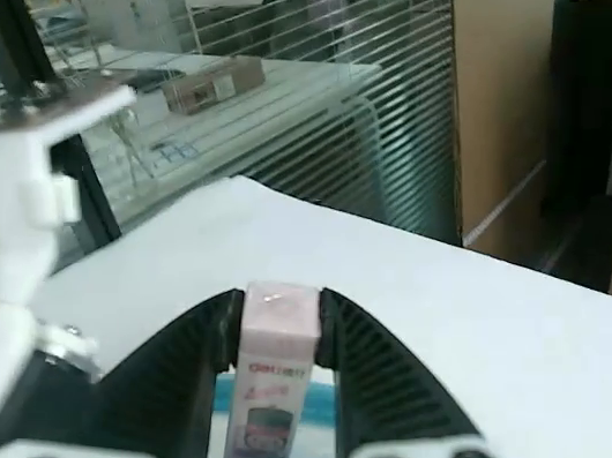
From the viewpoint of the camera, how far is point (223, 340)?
4.62 inches

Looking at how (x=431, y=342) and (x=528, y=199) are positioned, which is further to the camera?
(x=528, y=199)

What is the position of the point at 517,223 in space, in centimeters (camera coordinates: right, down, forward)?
(64.0, -1.8, 158.8)

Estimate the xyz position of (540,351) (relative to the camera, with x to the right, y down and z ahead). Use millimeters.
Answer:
(179, 93, 401)

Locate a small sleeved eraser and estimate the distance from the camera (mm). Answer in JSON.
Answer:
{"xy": [268, 412], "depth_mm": 133}

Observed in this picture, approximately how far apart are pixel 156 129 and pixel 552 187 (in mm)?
1443

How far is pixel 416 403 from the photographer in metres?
0.092

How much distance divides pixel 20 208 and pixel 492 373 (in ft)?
1.163

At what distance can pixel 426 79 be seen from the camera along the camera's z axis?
1.116 m

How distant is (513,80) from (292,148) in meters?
0.755

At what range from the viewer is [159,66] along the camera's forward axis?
689 millimetres

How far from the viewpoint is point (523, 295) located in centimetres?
45.6

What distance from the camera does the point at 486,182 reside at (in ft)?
4.533

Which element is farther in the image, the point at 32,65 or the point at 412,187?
the point at 412,187

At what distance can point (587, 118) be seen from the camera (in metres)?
1.786

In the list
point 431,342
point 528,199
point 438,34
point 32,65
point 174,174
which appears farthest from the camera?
point 528,199

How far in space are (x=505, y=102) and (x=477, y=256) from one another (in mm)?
966

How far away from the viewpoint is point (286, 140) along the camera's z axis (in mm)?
881
